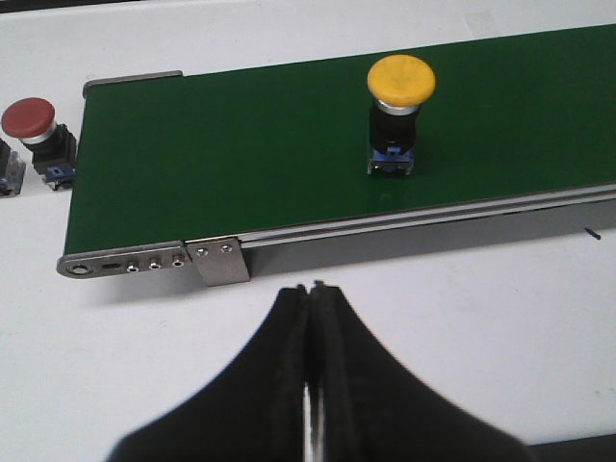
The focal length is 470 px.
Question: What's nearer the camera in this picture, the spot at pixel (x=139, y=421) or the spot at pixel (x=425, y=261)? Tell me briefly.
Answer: the spot at pixel (x=139, y=421)

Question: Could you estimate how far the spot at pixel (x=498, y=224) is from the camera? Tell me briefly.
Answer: It's 38.5 cm away.

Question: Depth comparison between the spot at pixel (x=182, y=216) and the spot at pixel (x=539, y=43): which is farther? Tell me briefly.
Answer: The spot at pixel (x=539, y=43) is deeper.

